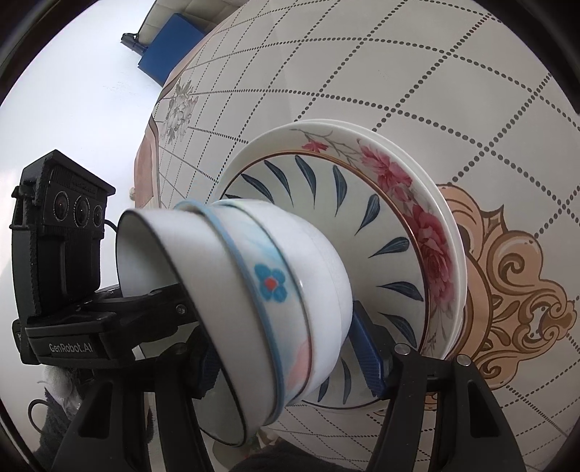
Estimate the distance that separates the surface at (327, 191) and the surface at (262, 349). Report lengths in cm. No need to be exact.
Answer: The distance is about 9 cm.
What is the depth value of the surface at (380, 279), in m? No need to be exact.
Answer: 0.12 m or so.
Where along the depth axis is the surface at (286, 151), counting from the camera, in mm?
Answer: Its depth is about 119 mm.
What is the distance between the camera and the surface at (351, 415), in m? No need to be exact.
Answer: That's 0.17 m.
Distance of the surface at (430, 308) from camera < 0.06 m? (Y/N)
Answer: N
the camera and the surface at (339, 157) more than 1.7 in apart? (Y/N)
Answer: Y
